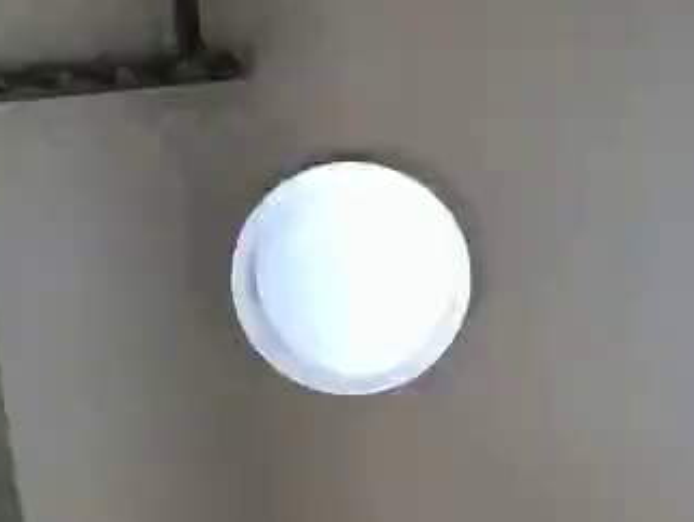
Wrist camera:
The point at (14,253) has a depth from the camera of 662mm.
Relative to the camera, the point at (188,395) sits at a depth of 686mm.
Seen from the camera, the point at (557,510) lies at a depth of 703mm.
The point at (233,356) lies at roughly 678mm from the camera.
The distance between the camera and the point at (128,37) comes out to 624mm.
From the look of it, the point at (324,270) is 661mm from the camera.
The depth at the point at (309,333) is 672mm.
